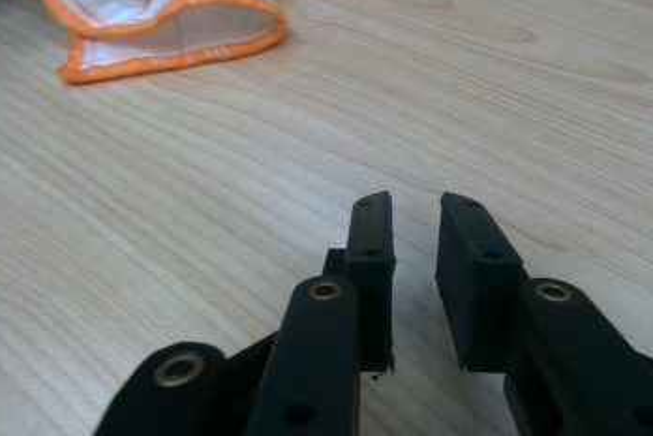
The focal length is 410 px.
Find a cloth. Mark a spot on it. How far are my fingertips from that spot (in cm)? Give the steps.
Where the fingertips would meet: at (406, 241), depth ≈ 11.2 cm
Cloth: at (145, 27), depth ≈ 16.5 cm
Ahead = object depth − fingertip depth = 16.5 − 11.2 = 5.3 cm
Right of the fingertips ≈ -10.2 cm
Down from the fingertips ≈ -8.3 cm
Total distance = √(ahead² + right² + down²) = √(5.3² + (-10.2)² + (-8.3)²) = 14.2 cm
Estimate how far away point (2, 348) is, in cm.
11.3
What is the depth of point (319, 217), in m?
0.135
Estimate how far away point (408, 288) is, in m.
0.122
